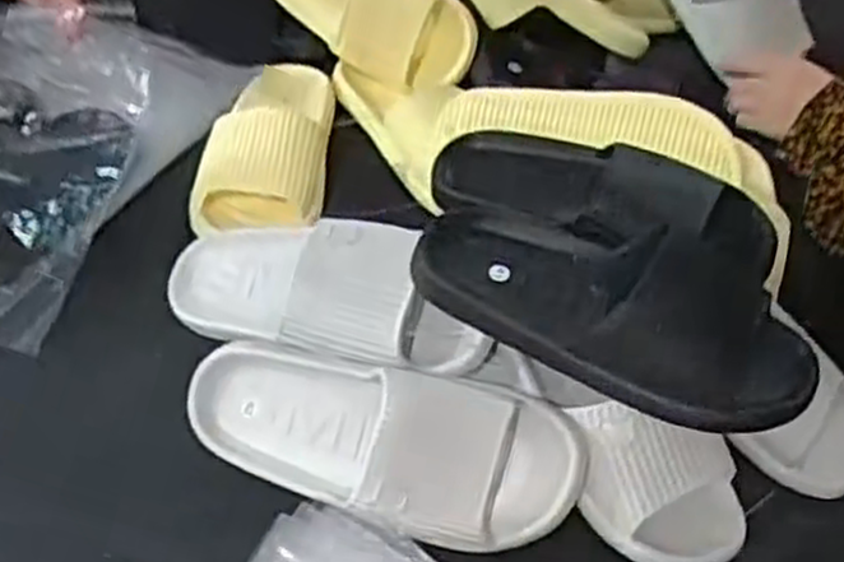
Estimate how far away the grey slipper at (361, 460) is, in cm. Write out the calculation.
Edges: (186, 398), (580, 495)
Physical size across the line of sight ≈ 27.0 cm
Size in the image = sqrt((580 - 186)^2 + (495 - 398)^2) = 406 px
Focal length ≈ 990 px
Depth = focal length * physical size / size in the image = 990 * 27.0 / 406 = 65.8 cm
